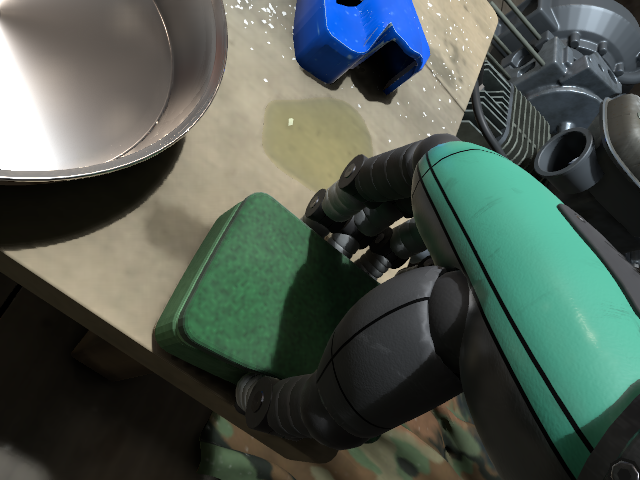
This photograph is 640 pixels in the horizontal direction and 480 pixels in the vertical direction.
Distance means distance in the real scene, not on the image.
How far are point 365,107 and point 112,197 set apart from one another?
166 mm

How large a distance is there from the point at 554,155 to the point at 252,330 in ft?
1.49

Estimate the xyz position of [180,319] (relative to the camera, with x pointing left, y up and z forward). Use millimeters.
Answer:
(46, -26, 156)

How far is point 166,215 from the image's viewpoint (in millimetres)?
195

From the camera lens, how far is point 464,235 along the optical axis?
10.2cm

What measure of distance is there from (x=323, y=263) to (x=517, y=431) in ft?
0.41

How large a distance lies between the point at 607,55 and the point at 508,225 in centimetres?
89.3

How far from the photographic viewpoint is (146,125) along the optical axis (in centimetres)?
18.7

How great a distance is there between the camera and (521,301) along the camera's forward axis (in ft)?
0.27

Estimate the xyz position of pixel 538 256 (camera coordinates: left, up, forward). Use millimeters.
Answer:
(-41, -3, 88)

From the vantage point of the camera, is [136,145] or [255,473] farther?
[255,473]

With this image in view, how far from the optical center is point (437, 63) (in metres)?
0.36

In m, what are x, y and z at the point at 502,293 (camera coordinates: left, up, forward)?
(-0.033, -0.010, 0.086)

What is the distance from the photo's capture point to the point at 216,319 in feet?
0.52

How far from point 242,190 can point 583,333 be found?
16.9 centimetres

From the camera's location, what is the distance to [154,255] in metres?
0.19

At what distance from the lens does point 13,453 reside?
0.36 meters

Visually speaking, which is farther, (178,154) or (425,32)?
(425,32)

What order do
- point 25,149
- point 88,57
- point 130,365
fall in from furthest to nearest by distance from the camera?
point 130,365, point 88,57, point 25,149

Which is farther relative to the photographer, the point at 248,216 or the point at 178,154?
the point at 178,154

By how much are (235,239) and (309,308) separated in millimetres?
39

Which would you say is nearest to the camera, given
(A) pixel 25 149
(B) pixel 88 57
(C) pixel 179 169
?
(A) pixel 25 149

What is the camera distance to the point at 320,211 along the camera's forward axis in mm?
195
